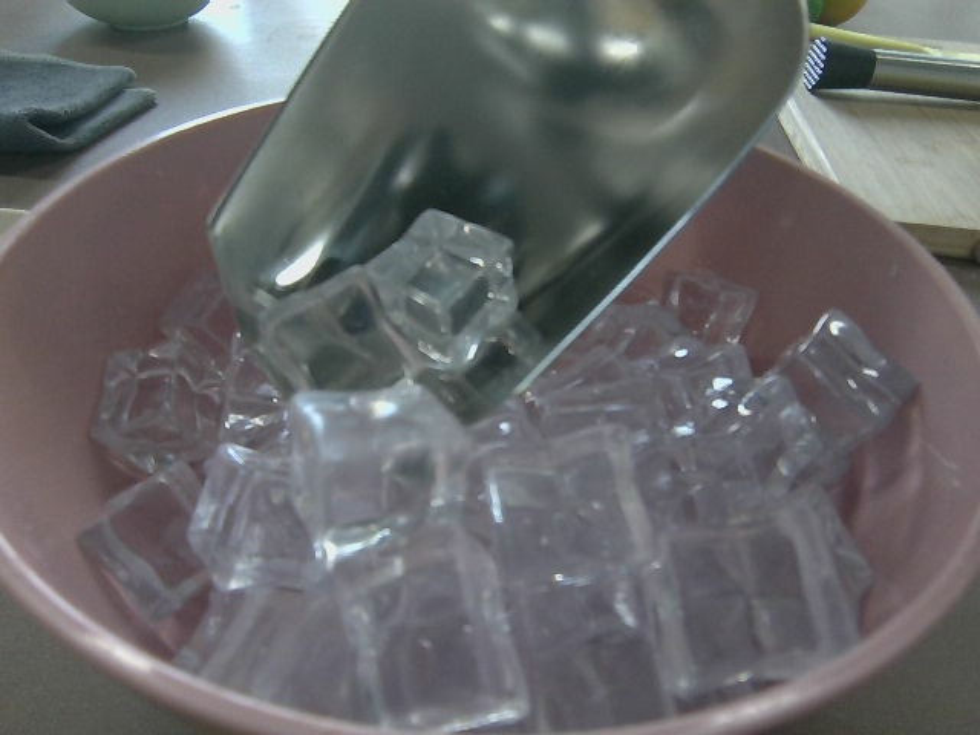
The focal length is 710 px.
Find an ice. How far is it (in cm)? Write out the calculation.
Position in the image: (378, 455)
Edges: (295, 478), (460, 460)
Apparent span = sqrt((460 - 295)^2 + (478 - 460)^2) = 166 px
True span ≈ 2.5 cm
Depth = focal length * true span / apparent span = 710 * 2.5 / 166 = 10.7 cm
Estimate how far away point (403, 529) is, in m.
0.10
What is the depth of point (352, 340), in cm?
14.2
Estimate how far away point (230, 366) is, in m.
0.18
